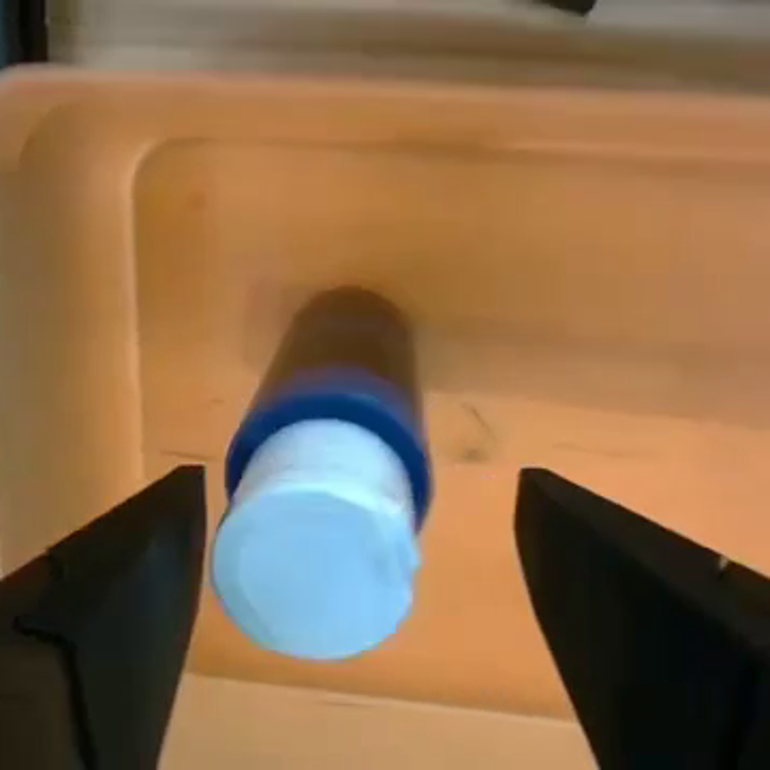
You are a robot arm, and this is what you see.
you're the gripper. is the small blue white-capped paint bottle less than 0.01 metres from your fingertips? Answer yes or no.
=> No
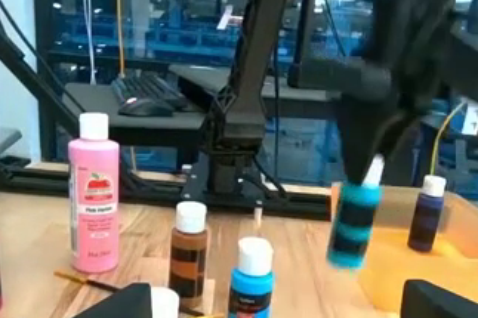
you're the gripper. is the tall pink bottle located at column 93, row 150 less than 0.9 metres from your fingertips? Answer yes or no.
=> Yes
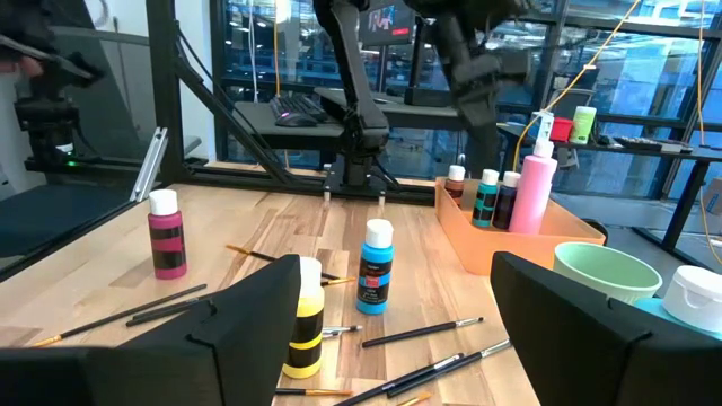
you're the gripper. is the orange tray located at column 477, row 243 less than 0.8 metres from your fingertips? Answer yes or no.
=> Yes
